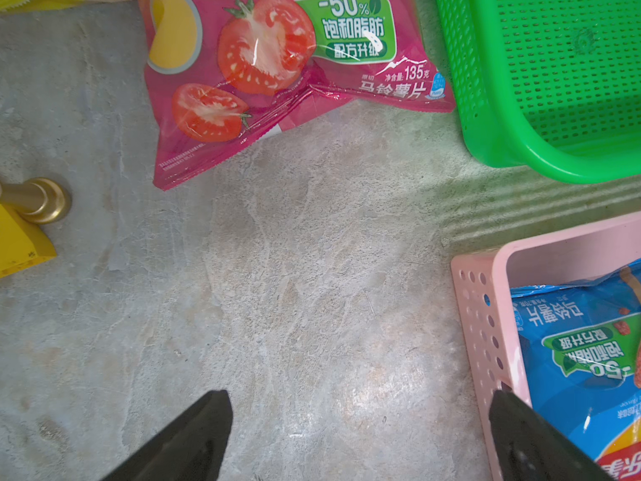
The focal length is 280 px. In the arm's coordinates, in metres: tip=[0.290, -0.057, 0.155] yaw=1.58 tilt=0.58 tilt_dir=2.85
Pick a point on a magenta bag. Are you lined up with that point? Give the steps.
Magenta bag: pixel (261, 56)
Spot straight below the gripper: (330, 317)
Gap right in the picture ≈ -0.045 m
Gap up in the picture ≈ 0.146 m
Picture right, in the arm's axes = (cos(yaw), sin(yaw)) = (cos(1.58), sin(1.58)) = (-0.009, 1.000)
Picture up, in the arm's axes = (-sin(yaw), cos(yaw)) = (-1.000, -0.009)
Move = gap right × picture right + gap up × picture up = -0.045 × (-0.009, 1.000) + 0.146 × (-1.000, -0.009) = (-0.146, -0.046) m
Goal = tip + move = (0.290, -0.057) + (-0.146, -0.046) = (0.144, -0.103) m
Length of the move = √((-0.146)² + (-0.046)²) = 0.153 m
Lined up (within 0.02 m)? 0.153 ≥ 0.02, so no
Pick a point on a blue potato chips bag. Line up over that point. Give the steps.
Blue potato chips bag: pixel (623, 368)
Spot straight below the gripper: (330, 317)
Gap right in the picture ≈ 0.190 m
Gap up in the picture ≈ -0.024 m
Picture right, in the arm's axes = (cos(yaw), sin(yaw)) = (cos(1.58), sin(1.58)) = (-0.009, 1.000)
Picture up, in the arm's axes = (-sin(yaw), cos(yaw)) = (-1.000, -0.009)
Move = gap right × picture right + gap up × picture up = 0.190 × (-0.009, 1.000) + (-0.024) × (-1.000, -0.009) = (0.022, 0.190) m
Goal = tip + move = (0.290, -0.057) + (0.022, 0.190) = (0.312, 0.133) m
Length of the move = √(0.022² + 0.190²) = 0.191 m
Lined up before the move (within 0.02 m)? 0.191 ≥ 0.02, so no
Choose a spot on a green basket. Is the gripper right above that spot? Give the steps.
Green basket: pixel (614, 77)
Spot straight below the gripper: (330, 317)
Gap right in the picture ≈ 0.298 m
Gap up in the picture ≈ 0.225 m
Picture right, in the arm's axes = (cos(yaw), sin(yaw)) = (cos(1.58), sin(1.58)) = (-0.009, 1.000)
Picture up, in the arm's axes = (-sin(yaw), cos(yaw)) = (-1.000, -0.009)
Move = gap right × picture right + gap up × picture up = 0.298 × (-0.009, 1.000) + 0.225 × (-1.000, -0.009) = (-0.228, 0.296) m
Goal = tip + move = (0.290, -0.057) + (-0.228, 0.296) = (0.062, 0.239) m
Length of the move = √((-0.228)² + 0.296²) = 0.374 m
Lined up (within 0.02 m)? 0.374 ≥ 0.02, so no
